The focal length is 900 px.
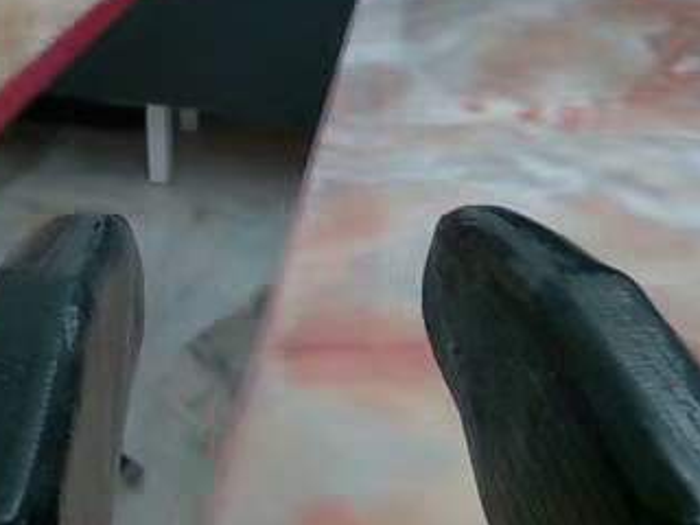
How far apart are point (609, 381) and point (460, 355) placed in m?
0.033

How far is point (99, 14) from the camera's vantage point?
19.95 inches

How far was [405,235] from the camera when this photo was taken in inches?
12.10

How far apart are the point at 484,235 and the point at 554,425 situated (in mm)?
28

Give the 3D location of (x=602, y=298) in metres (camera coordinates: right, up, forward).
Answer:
(0.021, -0.003, 0.079)

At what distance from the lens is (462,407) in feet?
0.347

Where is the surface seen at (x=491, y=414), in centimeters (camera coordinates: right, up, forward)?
(1.4, -1.5, 9.2)

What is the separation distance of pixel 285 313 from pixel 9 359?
0.203 meters

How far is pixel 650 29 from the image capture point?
50.8cm

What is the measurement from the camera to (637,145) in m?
0.377

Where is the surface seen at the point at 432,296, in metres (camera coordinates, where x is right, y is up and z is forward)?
(0.010, -0.004, 0.114)

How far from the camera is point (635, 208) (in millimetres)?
333

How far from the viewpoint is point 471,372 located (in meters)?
0.099

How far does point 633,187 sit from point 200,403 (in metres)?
0.984

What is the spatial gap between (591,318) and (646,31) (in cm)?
46.9

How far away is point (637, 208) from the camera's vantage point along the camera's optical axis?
1.093ft

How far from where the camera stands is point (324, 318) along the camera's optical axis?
267mm
